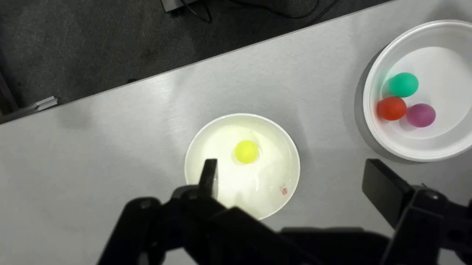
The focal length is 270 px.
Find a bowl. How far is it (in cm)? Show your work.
Position in the image: (274, 147)
Endpoints: (197, 133), (295, 190)
Size in the image = sqrt((295 - 197)^2 + (190 - 133)^2) = 113 px
Actual size: about 17.5 cm
Depth = focal length * actual size / size in the image = 270 * 17.5 / 113 = 41.8 cm
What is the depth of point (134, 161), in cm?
49.3
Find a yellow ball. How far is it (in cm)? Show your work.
Position in the image: (246, 151)
Endpoints: (233, 152), (258, 152)
Size in the image = 258 - 233 = 25 px
Actual size: about 4.1 cm
Depth = focal length * actual size / size in the image = 270 * 4.1 / 25 = 44.3 cm
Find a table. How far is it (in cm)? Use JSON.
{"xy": [92, 166], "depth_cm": 49.7}
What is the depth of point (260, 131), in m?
0.447
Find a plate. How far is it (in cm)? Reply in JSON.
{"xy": [444, 69], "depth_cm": 44.2}
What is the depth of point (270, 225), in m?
0.519
